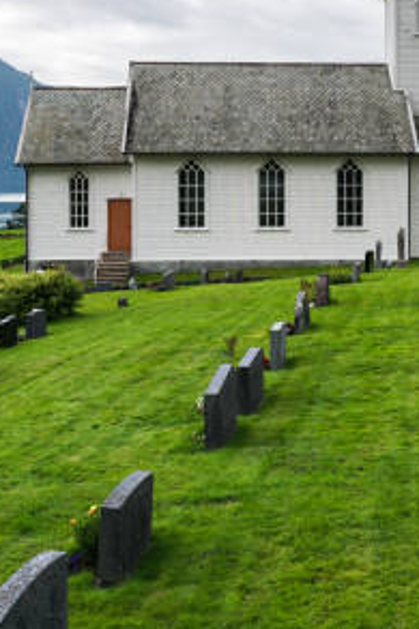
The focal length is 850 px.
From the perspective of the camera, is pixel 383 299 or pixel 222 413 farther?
pixel 383 299

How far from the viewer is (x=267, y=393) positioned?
13607mm

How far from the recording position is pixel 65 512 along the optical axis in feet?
30.7

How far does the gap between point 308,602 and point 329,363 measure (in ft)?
27.5

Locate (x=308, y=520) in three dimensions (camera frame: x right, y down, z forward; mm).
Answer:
(958, 1947, 8480)

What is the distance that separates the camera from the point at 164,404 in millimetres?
13524

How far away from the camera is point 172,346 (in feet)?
59.5

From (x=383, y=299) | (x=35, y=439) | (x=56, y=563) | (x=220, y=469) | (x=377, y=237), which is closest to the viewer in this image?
(x=56, y=563)

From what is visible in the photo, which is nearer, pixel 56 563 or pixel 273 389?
pixel 56 563

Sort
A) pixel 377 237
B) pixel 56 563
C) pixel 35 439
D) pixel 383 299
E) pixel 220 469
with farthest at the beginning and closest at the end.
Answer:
pixel 377 237 → pixel 383 299 → pixel 35 439 → pixel 220 469 → pixel 56 563

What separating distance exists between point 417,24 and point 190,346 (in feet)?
78.0

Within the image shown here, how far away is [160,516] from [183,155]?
86.3ft

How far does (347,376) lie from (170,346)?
5032 mm

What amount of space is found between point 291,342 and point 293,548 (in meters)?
9.43

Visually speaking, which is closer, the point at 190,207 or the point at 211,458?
the point at 211,458

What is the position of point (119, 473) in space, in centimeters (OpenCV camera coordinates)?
(-104, 182, 1045)

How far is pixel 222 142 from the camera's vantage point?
3388 centimetres

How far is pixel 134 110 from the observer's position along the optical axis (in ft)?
114

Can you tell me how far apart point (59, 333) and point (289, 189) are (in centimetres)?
1524

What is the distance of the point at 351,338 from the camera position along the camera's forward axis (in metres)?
17.2

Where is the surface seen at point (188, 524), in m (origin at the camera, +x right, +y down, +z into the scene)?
(-0.19, 2.02, 8.73)

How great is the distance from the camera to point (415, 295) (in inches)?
841

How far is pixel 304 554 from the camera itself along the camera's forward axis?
7799 mm
